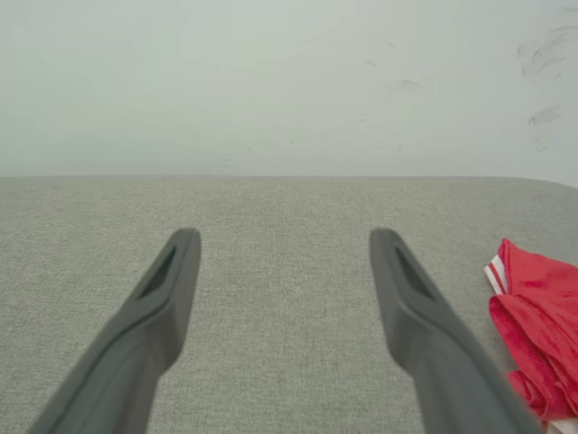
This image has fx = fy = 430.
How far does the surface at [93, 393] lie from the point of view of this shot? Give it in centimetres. 6.6
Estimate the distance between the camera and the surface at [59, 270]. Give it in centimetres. 35.0
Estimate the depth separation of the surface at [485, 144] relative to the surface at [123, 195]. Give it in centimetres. 19.0
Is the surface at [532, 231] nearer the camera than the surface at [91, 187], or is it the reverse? surface at [532, 231]
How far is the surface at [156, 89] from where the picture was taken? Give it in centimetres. 62.7
